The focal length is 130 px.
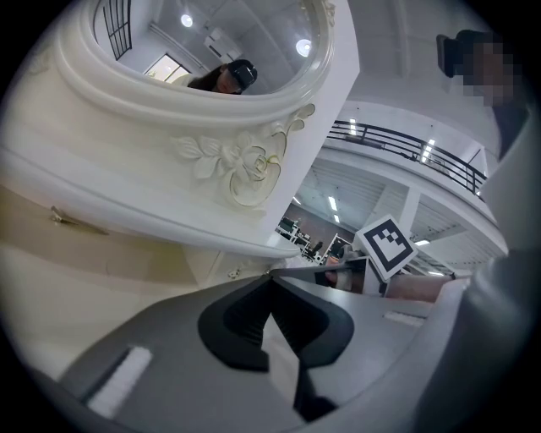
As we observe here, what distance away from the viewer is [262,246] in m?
0.14

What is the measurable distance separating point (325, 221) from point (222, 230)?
5.01 metres

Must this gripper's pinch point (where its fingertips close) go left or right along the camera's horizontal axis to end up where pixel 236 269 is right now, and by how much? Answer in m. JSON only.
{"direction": "left", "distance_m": 0.047}

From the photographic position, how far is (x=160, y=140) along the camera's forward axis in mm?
116

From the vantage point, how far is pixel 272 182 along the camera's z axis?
0.29m

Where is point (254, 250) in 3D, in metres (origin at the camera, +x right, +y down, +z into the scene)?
(-0.014, 0.036, 0.124)

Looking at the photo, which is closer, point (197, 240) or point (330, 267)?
point (197, 240)

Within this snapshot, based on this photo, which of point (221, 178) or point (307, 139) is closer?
point (221, 178)

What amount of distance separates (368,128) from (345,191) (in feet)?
5.48

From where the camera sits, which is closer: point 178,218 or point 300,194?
point 178,218

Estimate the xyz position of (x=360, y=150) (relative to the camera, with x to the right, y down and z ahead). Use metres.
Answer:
(1.664, -1.167, 1.898)

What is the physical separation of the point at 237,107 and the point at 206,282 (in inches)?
9.67

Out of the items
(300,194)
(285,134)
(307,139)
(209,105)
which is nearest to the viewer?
(209,105)

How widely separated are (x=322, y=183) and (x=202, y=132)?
12.859ft

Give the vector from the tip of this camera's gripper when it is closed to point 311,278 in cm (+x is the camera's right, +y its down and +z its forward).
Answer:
(4.5, 2.7, 3.6)

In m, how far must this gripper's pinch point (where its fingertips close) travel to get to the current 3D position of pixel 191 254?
0.13

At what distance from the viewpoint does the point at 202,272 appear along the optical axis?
0.15 meters

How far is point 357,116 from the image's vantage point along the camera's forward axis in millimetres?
2999

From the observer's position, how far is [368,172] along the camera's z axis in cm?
187.4

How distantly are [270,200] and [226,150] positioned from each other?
0.627ft

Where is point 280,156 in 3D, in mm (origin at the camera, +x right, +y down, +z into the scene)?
(25, -133, 276)

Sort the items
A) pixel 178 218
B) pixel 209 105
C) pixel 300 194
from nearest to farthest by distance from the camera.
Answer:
pixel 178 218 → pixel 209 105 → pixel 300 194

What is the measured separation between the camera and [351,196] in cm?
312.5

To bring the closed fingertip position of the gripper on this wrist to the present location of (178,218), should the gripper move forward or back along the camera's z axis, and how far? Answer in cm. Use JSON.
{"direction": "back", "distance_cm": 3.4}

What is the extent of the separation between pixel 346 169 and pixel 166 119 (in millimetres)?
2826

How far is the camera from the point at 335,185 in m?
3.23

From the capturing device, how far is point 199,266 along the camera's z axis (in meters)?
0.15
